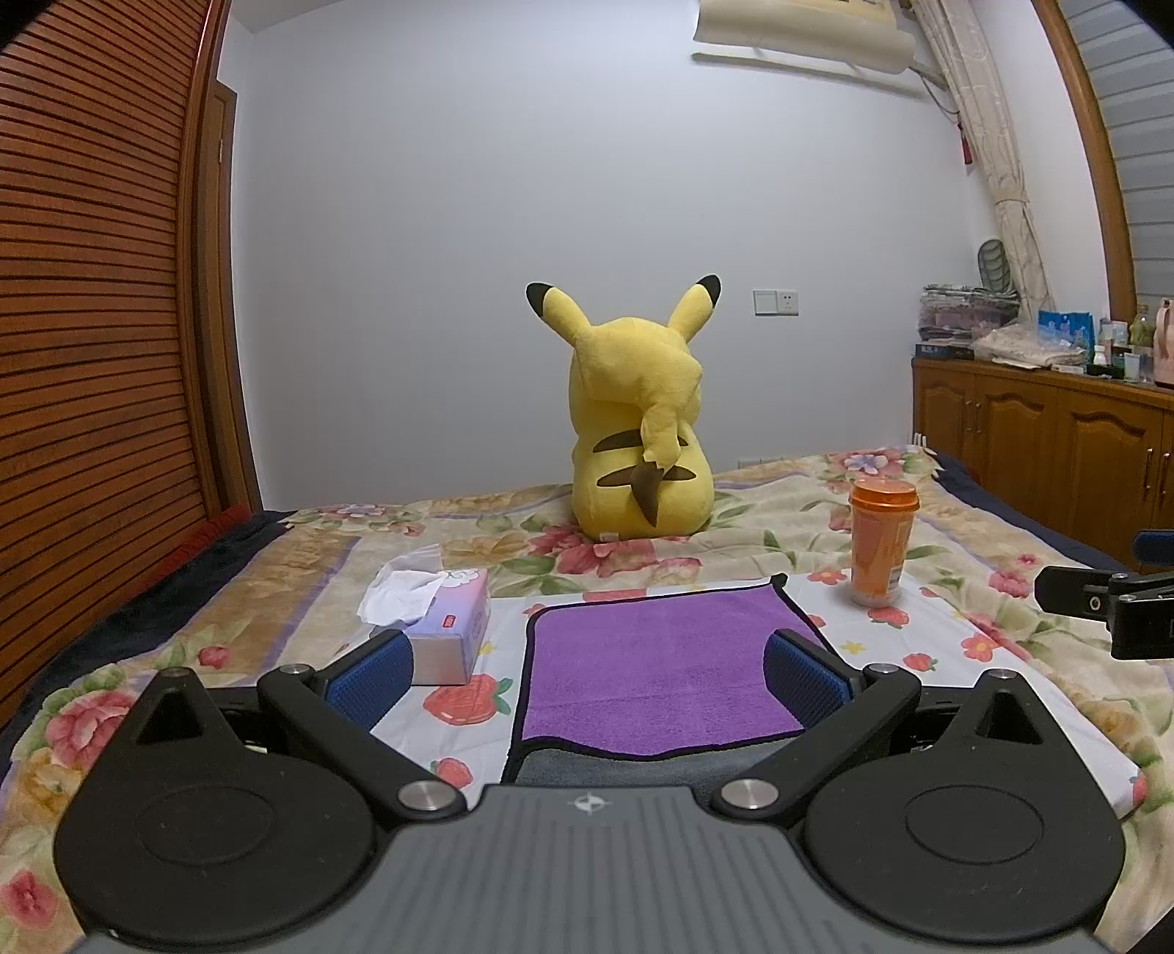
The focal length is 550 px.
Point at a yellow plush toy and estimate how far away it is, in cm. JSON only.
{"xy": [642, 468], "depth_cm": 82.7}
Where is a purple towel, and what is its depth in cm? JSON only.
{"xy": [654, 674], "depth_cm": 48.5}
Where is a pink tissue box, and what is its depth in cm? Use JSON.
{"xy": [446, 641], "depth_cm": 47.4}
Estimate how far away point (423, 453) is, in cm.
187.1
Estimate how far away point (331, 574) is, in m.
0.767
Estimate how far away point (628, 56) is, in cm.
150.9
